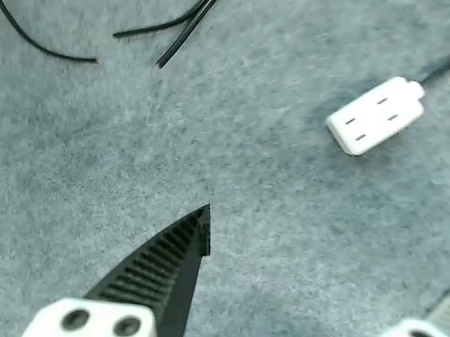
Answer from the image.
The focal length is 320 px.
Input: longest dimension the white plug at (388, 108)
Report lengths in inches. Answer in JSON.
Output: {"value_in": 2.3}
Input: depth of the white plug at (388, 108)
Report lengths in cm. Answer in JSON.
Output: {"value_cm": 19.0}
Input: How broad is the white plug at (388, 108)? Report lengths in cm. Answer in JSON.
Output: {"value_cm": 3.0}
